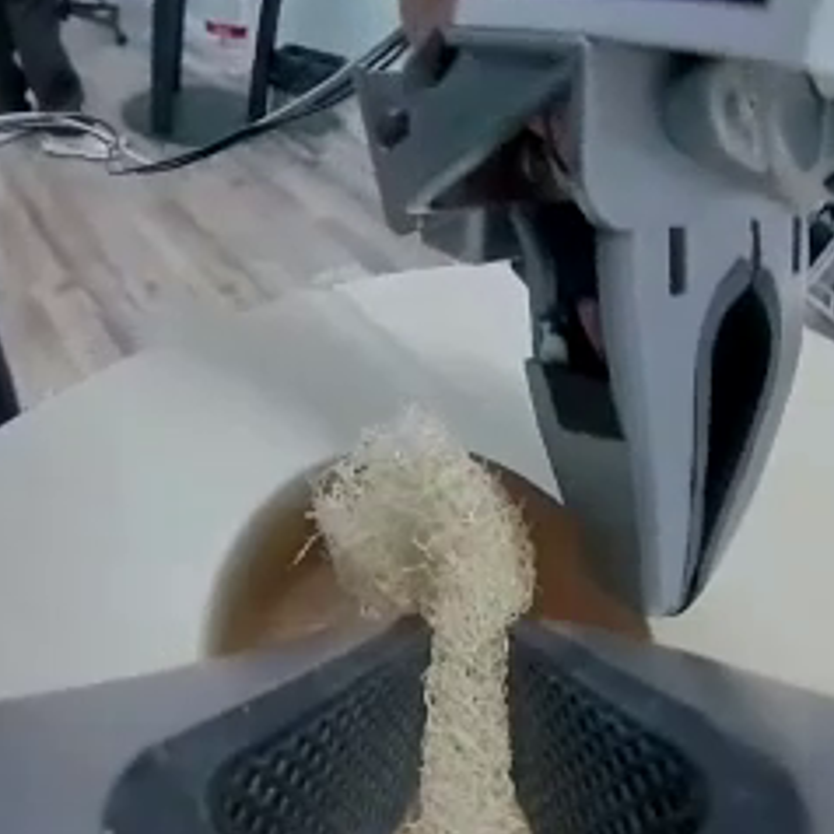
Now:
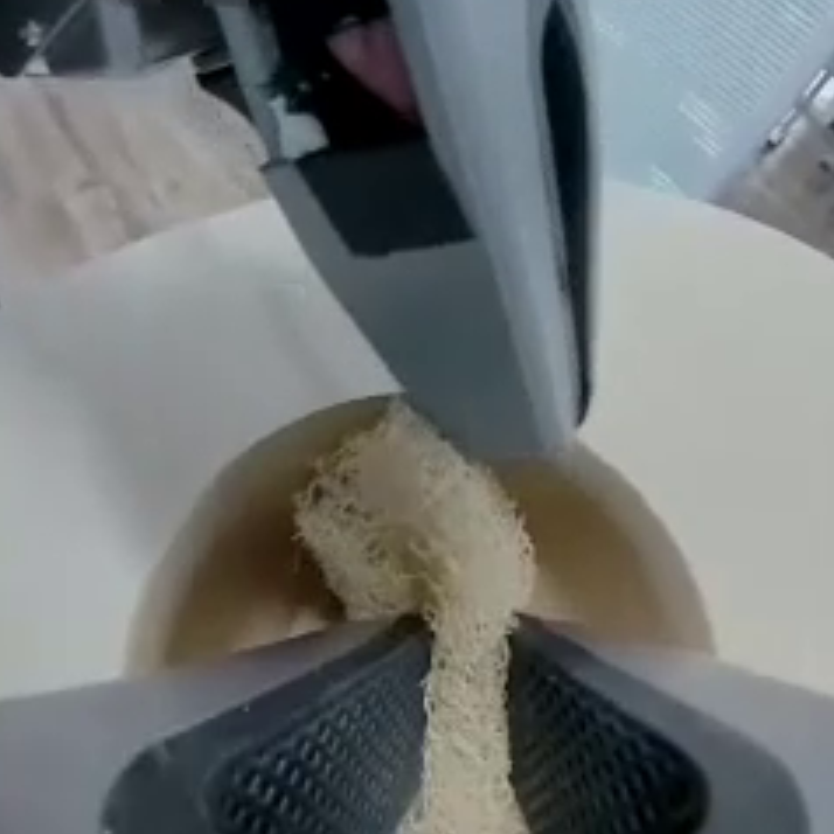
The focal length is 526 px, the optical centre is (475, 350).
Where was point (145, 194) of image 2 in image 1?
[121, 296]
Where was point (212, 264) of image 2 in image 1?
[250, 352]
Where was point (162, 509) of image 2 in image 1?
[233, 550]
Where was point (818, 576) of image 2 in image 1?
[782, 576]
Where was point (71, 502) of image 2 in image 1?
[153, 548]
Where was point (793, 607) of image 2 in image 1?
[763, 602]
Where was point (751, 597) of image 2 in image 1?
[725, 595]
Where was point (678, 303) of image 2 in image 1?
hidden
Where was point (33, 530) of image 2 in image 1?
[120, 573]
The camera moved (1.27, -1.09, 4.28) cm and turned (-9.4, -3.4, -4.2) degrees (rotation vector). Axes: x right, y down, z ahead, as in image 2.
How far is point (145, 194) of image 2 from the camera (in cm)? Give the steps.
In image 1: (121, 296)
Lens distortion: too large to triangulate
Estimated depth ≈ 106.9 cm
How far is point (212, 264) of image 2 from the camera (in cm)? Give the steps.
In image 1: (250, 352)
Lens distortion: too large to triangulate
Estimated depth ≈ 17.9 cm
